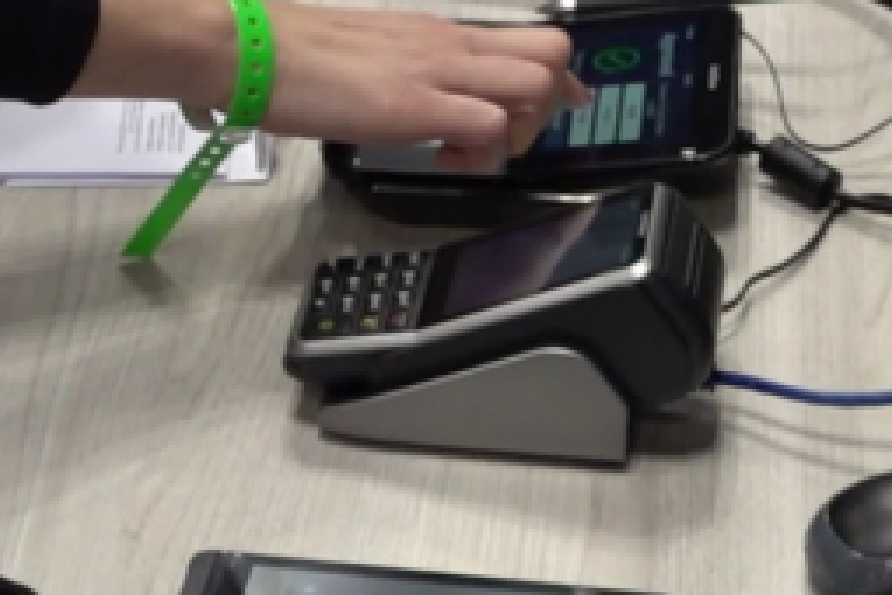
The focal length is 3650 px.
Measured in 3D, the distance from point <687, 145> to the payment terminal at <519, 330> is 17 centimeters.
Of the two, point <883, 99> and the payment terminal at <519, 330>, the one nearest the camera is the payment terminal at <519, 330>.
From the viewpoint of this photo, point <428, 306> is 146 centimeters away.
